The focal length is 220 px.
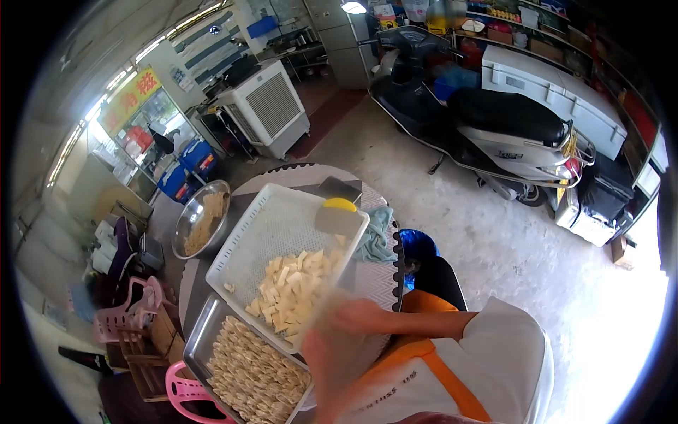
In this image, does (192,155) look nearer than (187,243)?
No

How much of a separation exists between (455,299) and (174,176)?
2371 mm

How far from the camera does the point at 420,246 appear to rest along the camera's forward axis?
107.0 centimetres

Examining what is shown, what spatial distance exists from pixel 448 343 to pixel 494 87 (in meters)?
1.556

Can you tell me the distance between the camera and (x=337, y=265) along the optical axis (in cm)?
61.8

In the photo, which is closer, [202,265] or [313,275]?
[313,275]

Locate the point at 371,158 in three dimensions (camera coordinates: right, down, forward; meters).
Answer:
(0.249, -0.575, 1.867)

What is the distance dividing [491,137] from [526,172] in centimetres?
26.3

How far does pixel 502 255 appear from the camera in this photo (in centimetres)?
108.1

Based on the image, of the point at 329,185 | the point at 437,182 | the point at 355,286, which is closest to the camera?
the point at 355,286

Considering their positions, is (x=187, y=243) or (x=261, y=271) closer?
(x=261, y=271)

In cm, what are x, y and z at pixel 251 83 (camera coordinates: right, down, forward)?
(-75.4, -115.4, 140.0)

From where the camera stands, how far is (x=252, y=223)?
799mm

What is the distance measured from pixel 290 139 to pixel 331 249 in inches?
65.28

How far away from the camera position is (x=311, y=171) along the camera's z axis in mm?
859

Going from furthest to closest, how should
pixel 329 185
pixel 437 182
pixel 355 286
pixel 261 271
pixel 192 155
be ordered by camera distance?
1. pixel 192 155
2. pixel 437 182
3. pixel 329 185
4. pixel 261 271
5. pixel 355 286

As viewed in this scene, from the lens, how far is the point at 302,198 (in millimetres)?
777

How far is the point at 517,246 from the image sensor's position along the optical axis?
1054 millimetres

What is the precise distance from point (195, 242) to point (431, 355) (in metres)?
0.979

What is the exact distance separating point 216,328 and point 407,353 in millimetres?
691

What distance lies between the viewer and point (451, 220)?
1.332 m

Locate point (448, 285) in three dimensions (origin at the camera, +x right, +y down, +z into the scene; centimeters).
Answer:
(35.2, 20.9, 64.1)

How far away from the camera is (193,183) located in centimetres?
177.9
